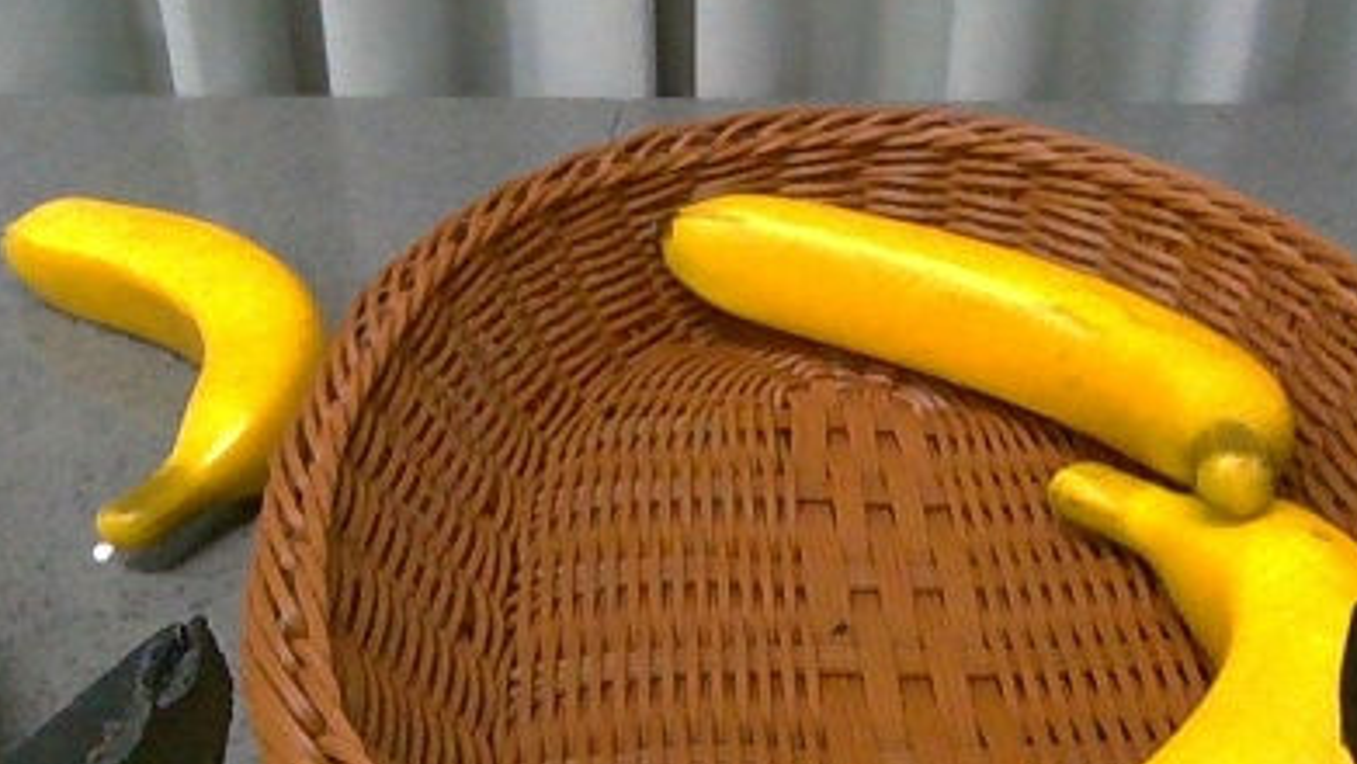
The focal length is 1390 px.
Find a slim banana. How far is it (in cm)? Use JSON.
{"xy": [1001, 321], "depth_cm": 36.6}
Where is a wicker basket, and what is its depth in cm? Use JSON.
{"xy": [678, 647], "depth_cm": 31.3}
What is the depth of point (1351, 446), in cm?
33.1
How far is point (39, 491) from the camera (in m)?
0.384
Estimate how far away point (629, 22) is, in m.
0.637
